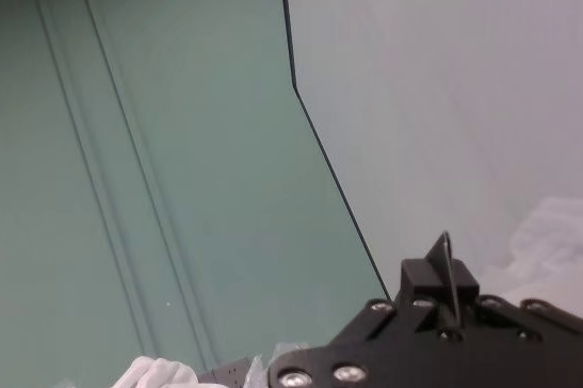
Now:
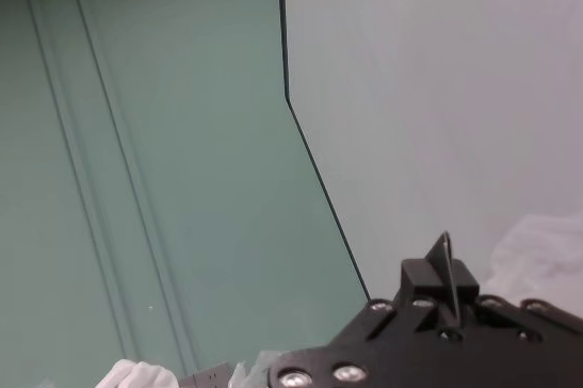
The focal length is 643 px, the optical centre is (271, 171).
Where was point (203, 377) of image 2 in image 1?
[222, 372]
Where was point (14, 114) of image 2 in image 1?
[26, 116]
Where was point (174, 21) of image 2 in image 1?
[182, 18]
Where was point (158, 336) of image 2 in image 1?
[176, 332]
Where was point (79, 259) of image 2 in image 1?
[95, 258]
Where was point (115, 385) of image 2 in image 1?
[134, 382]
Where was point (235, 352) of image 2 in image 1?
[254, 344]
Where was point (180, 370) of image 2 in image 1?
[200, 365]
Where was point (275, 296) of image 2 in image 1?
[292, 290]
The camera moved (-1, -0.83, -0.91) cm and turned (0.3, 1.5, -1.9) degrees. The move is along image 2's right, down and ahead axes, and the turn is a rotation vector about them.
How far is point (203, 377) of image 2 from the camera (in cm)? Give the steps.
Same point in image 1: (222, 372)
Lens distortion: small
Without the rotation = (222, 372) rotated by (-0.3, -1.5, 1.9) degrees = (198, 374)
Parallax in x = 198 - 203 = -5 px, too small to triangulate
Depth by eye ≈ 134.4 cm
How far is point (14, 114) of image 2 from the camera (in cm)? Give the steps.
Same point in image 1: (26, 116)
Lens distortion: small
Without the rotation = (26, 116) rotated by (-0.3, -1.5, 1.9) degrees = (9, 110)
Parallax in x = 9 - 14 = -5 px, too small to triangulate
Depth by eye ≈ 157.1 cm
